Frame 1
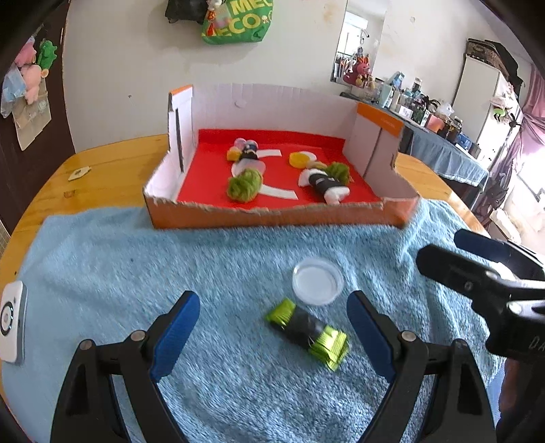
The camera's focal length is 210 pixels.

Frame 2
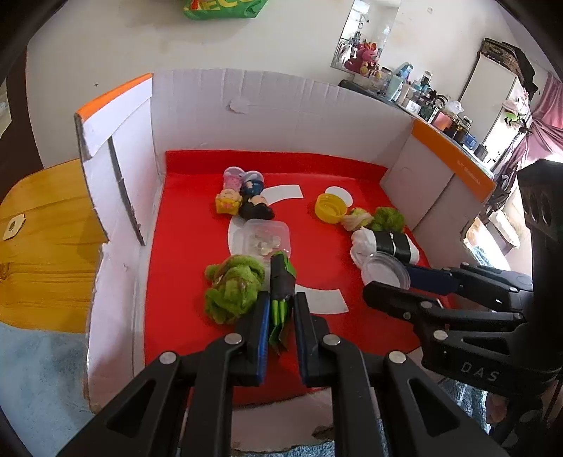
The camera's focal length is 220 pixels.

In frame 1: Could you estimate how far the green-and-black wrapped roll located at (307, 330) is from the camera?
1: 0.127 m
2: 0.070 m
1: 0.127 m
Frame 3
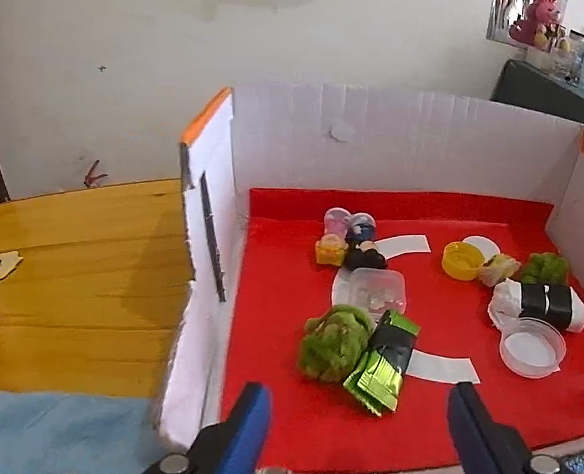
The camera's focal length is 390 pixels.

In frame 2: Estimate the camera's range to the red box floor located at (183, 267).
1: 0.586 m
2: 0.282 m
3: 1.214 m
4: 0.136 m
4: 0.136 m
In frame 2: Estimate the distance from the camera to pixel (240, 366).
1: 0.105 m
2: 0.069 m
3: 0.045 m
2: 0.069 m
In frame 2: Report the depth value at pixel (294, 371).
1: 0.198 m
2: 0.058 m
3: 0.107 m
3: 0.107 m
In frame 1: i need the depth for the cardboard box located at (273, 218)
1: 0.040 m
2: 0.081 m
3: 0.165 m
3: 0.165 m
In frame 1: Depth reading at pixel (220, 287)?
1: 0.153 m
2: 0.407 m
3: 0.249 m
1: 0.153 m
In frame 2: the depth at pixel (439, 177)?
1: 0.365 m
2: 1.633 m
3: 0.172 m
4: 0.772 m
3: 0.172 m
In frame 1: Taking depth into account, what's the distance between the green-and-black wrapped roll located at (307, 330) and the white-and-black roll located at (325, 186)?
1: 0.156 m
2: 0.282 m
1: 0.156 m
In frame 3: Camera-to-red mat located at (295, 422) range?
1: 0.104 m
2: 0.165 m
2: 0.165 m
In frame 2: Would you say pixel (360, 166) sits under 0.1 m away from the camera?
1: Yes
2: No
2: No
